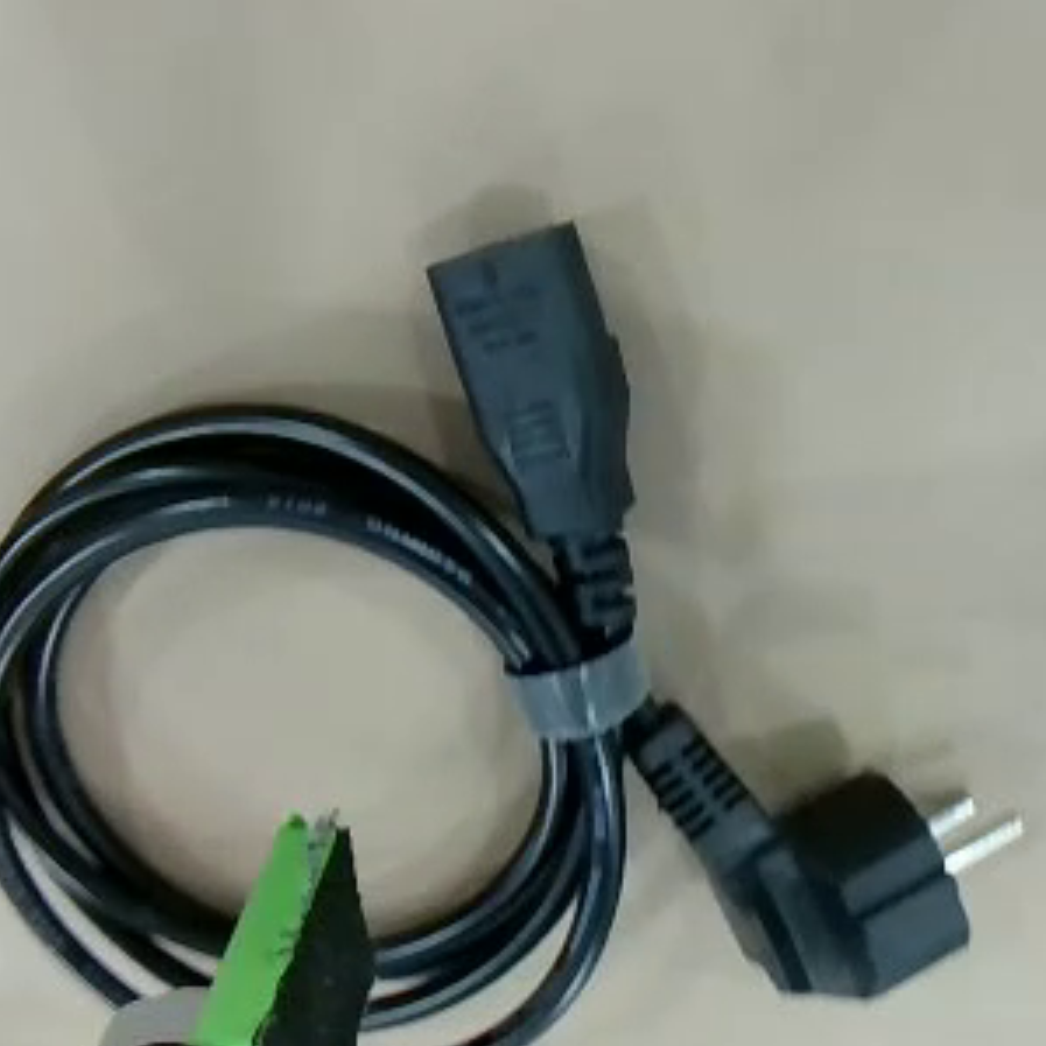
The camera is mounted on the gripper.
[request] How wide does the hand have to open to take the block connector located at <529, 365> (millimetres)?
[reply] 21 mm
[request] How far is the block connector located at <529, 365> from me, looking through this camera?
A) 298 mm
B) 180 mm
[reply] B
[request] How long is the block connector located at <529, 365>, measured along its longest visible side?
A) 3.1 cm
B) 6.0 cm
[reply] B
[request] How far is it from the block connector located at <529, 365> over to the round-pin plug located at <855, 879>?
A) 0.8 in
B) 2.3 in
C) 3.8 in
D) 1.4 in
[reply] C
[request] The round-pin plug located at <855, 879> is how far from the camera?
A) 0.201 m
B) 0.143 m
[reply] A
